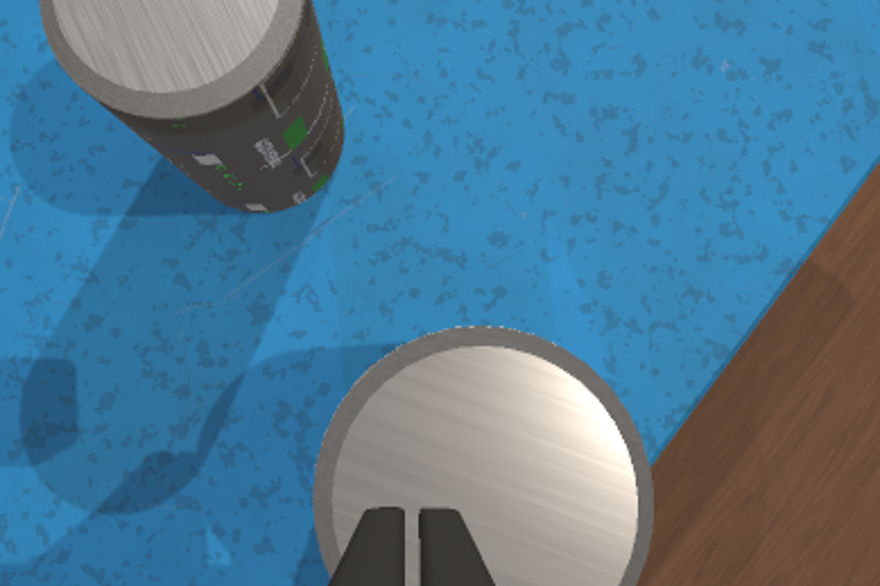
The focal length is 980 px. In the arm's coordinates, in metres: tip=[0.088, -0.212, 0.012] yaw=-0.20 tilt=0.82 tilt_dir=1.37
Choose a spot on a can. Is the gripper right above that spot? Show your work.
Can: pixel (503, 469)
Spot straight below the gripper: (411, 472)
Offset right in the picture ≈ 0.017 m
Offset up in the picture ≈ 0.000 m
Picture right, in the arm's axes = (cos(yaw), sin(yaw)) = (cos(-0.20), sin(-0.20)) = (0.980, -0.199)
Picture up, in the arm's axes = (-sin(yaw), cos(yaw)) = (0.199, 0.980)
Move = offset right × picture right + offset up × picture up = 0.017 × (0.980, -0.199) + 0.000 × (0.199, 0.980) = (0.017, -0.003) m
New position = tip + move = (0.088, -0.212) + (0.017, -0.003) = (0.105, -0.215) m
Distance to move = √(0.017² + (-0.003)²) = 0.017 m
Lined up (within 0.02 m)? 0.017 < 0.02, so yes
